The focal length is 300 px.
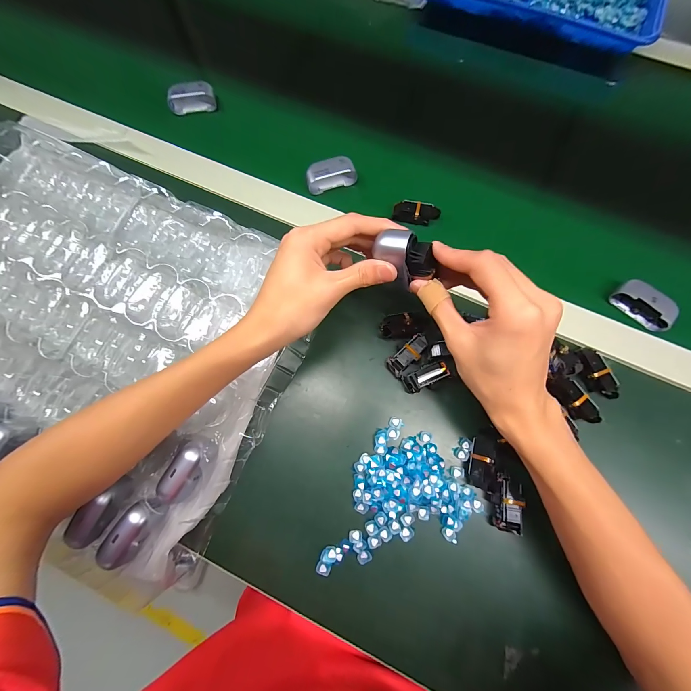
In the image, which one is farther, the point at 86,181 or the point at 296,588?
the point at 86,181

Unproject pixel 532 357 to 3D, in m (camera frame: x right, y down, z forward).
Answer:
(0.124, 0.008, 0.202)

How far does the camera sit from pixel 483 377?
0.215 m

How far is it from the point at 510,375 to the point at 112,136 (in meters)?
0.550

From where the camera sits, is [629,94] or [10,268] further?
[629,94]

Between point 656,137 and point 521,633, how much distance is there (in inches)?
29.23

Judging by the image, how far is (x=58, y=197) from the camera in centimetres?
37.5

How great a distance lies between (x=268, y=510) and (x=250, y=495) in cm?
2.2

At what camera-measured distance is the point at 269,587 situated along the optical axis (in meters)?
0.281

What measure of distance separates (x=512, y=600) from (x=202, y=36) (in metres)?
1.148

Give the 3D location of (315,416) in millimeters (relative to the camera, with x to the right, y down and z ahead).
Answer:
(-31, 74, 316)

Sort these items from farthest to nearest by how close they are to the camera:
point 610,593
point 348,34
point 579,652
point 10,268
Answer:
point 348,34
point 10,268
point 579,652
point 610,593

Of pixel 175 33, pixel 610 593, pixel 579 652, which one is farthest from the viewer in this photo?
pixel 175 33

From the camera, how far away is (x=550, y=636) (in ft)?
0.864

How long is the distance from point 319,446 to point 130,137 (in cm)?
46.7

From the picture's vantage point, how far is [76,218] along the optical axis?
1.208 feet

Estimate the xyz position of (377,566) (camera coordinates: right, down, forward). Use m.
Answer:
(0.030, 0.202, 0.278)

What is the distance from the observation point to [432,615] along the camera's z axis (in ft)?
0.878

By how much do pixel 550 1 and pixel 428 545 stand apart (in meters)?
0.693

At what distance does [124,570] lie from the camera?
0.267m

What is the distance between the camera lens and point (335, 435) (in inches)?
12.19

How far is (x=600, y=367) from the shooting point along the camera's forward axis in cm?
30.0

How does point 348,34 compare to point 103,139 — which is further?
point 348,34
